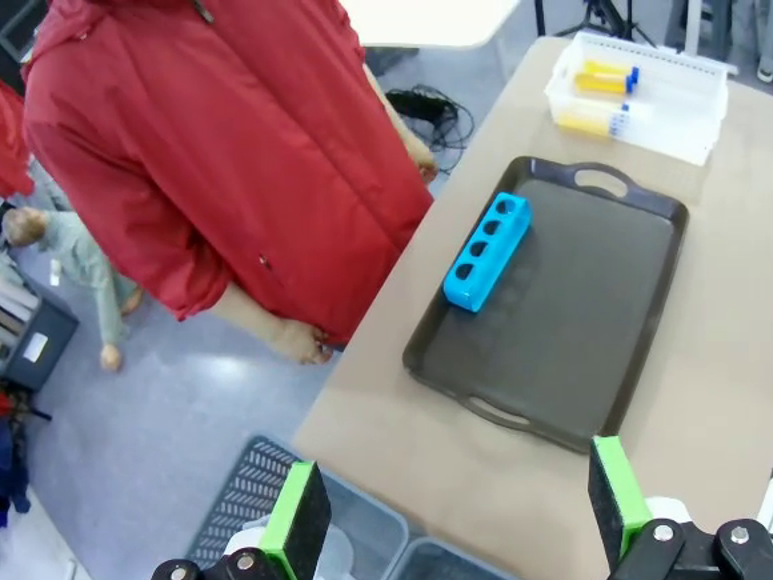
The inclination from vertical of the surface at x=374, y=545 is 89°.
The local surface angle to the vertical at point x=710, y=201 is 90°.
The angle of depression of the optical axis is 56°.
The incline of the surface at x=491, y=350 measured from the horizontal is 1°.
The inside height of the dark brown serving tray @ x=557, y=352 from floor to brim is 23 mm.
